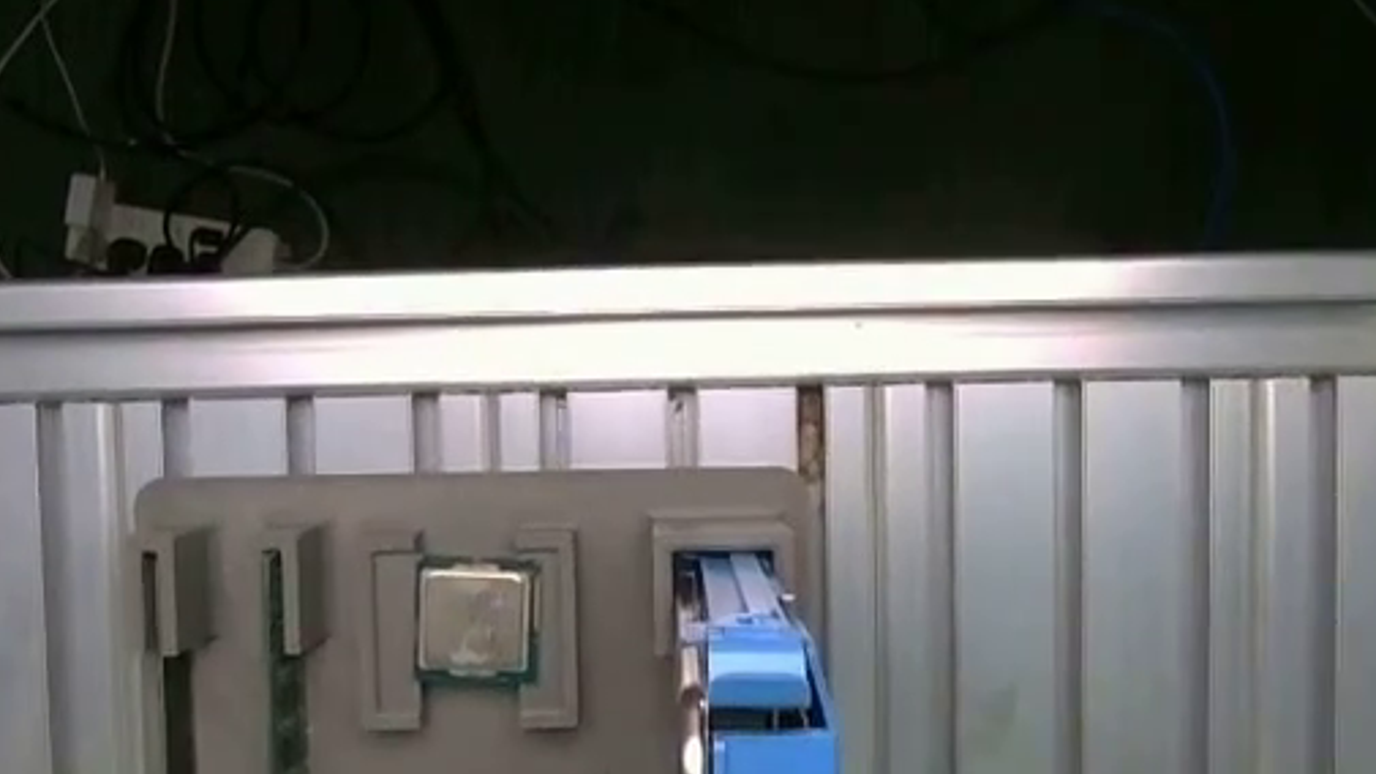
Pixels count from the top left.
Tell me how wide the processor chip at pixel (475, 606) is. 3cm
